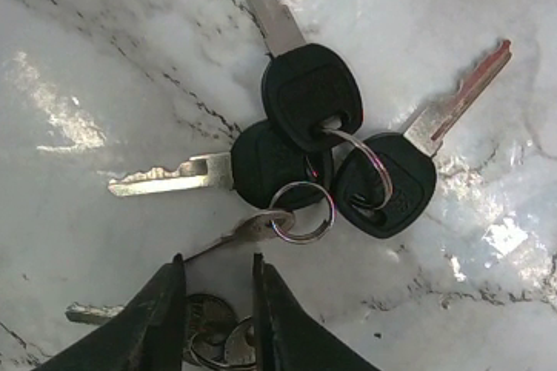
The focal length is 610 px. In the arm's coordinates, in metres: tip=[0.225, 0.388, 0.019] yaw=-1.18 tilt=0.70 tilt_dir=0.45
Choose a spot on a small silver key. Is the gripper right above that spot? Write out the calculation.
Small silver key: at (257, 227)
Where the gripper would land: (219, 273)
Error right in the image ≈ 0.009 m
Error up in the image ≈ 0.012 m
Image right, in the arm's axes = (cos(yaw), sin(yaw)) = (cos(-1.18), sin(-1.18)) = (0.381, -0.925)
Image up, in the arm's axes = (-sin(yaw), cos(yaw)) = (0.925, 0.381)
Move = error right × image right + error up × image up = 0.009 × (0.381, -0.925) + 0.012 × (0.925, 0.381) = (0.015, -0.004) m
Target = tip + move = (0.225, 0.388) + (0.015, -0.004) = (0.240, 0.384) m
Distance to move = √(0.015² + (-0.004)²) = 0.016 m
Lined up (within 0.02 m)? 0.016 < 0.02, so yes
